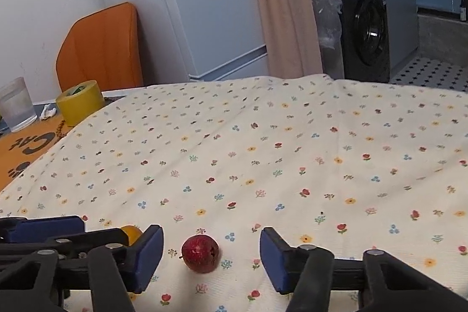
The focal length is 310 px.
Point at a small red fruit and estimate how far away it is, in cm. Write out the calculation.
Position in the image: (200, 253)
Endpoints: (181, 254), (219, 254)
Size in the image = 219 - 181 = 38 px
True size ~ 2.4 cm
Depth = focal length * true size / size in the image = 310 * 2.4 / 38 = 19.6 cm
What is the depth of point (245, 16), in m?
1.018
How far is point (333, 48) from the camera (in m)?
1.324
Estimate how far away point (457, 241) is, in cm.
15.2
